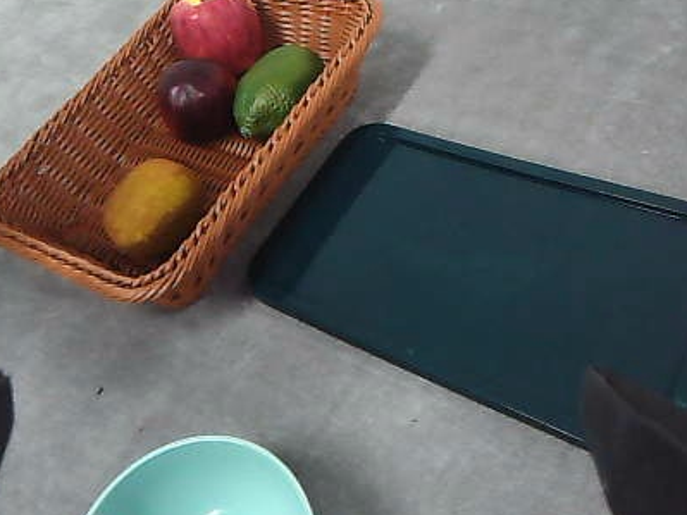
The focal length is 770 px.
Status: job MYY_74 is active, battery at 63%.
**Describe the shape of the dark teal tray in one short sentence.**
It is a flat rectangle with rounded corners.

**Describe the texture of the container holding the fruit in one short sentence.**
It has a woven, wicker-like texture.

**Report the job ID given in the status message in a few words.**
Job MYY_74

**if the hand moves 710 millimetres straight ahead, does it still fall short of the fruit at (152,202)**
No.

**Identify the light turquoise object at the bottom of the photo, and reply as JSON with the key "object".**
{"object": "bowl"}

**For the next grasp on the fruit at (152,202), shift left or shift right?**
Left.

